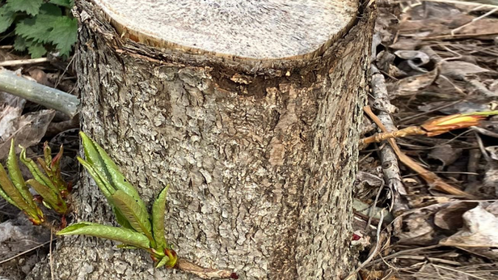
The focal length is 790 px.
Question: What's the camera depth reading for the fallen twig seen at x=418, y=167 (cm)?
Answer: 57.9 cm.

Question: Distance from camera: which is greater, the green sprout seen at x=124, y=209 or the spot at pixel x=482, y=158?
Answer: The spot at pixel x=482, y=158.

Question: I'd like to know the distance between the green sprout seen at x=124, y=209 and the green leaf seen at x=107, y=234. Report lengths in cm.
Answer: 1.8 cm.

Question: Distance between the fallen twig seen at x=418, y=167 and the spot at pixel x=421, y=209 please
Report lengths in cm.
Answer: 4.7 cm.

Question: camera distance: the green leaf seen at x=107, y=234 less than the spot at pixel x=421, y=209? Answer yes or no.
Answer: Yes.

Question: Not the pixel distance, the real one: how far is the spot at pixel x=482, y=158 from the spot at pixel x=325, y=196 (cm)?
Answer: 16.5 cm.

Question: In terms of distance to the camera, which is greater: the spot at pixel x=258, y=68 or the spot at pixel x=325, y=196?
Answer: The spot at pixel x=325, y=196.

